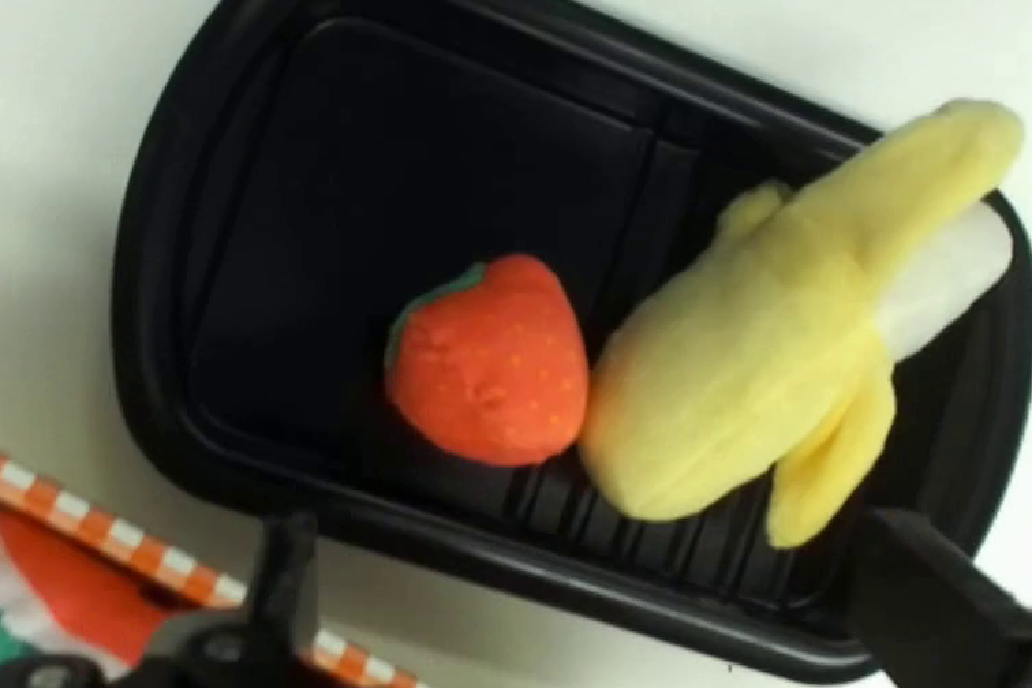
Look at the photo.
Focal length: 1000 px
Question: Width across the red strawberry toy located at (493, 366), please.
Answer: 5.0 cm.

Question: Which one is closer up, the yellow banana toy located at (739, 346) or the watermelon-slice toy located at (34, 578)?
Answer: The watermelon-slice toy.

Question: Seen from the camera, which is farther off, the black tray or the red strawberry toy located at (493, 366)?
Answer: The black tray.

